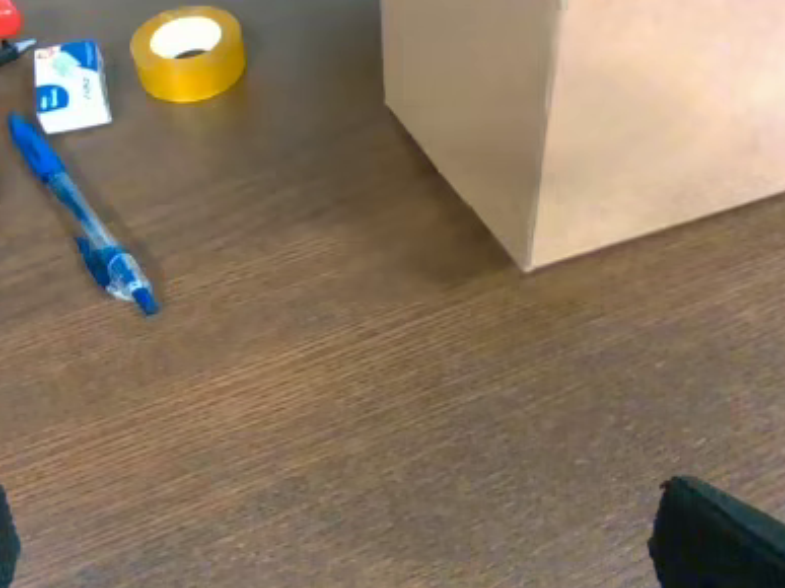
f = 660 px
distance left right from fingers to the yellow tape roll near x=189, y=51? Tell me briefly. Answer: Looks like 0.074 m left.
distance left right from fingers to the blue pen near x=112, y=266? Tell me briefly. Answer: Looks like 0.088 m left.
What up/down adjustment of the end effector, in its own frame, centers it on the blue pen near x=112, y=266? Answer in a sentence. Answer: The gripper should go 0.035 m down.
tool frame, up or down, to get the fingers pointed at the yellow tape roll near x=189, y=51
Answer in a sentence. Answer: You'd move up.
